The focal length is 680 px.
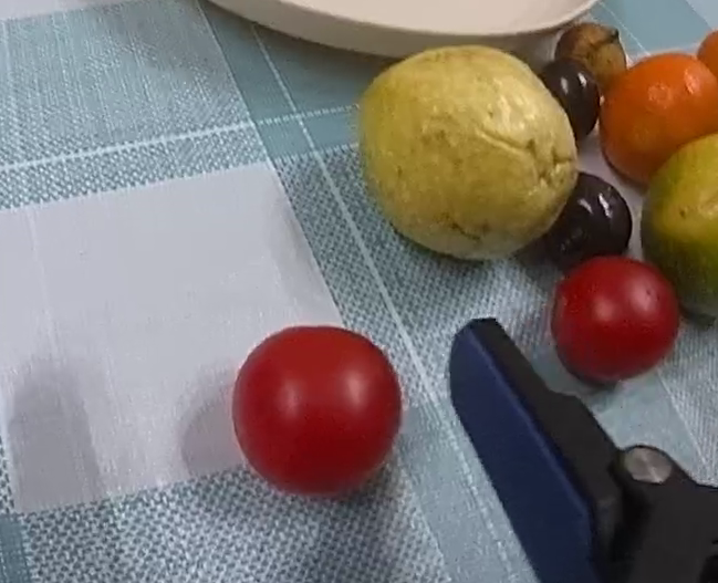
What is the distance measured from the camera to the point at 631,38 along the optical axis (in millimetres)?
283

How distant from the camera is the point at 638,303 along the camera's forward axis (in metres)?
0.167

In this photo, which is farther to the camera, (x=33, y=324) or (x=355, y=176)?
(x=355, y=176)

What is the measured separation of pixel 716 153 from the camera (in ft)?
0.617

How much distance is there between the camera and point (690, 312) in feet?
0.688

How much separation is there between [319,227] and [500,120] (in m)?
0.063

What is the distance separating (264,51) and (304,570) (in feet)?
0.548

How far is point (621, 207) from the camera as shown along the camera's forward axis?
0.627ft

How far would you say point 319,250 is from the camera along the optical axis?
188mm

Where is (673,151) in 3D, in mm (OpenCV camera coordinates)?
(106, -40, 207)

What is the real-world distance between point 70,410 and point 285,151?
101 millimetres

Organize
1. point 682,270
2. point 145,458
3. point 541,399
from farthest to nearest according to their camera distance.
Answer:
point 682,270, point 145,458, point 541,399

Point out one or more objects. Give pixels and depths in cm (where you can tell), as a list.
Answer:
- empty cream plate (453, 30)
- lone red tomato (316, 423): 13.4 cm
- yellow guava (466, 152): 15.5 cm

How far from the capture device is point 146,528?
5.57 inches

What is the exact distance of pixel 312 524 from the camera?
15.2cm

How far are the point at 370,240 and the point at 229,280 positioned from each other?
4.3cm

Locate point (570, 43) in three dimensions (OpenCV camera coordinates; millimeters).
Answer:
(81, -86, 232)

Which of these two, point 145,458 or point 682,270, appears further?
point 682,270
